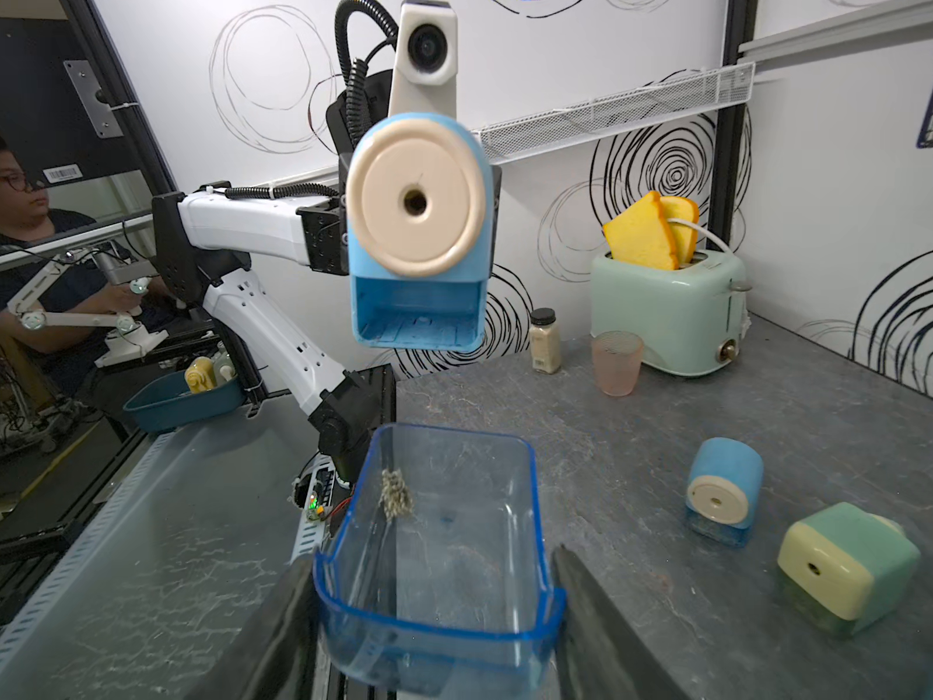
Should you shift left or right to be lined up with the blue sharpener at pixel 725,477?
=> right
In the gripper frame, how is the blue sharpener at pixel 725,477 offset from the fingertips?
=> right by 27.4 cm; down by 18.1 cm; forward by 22.2 cm
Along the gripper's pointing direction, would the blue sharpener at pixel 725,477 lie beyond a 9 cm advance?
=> yes
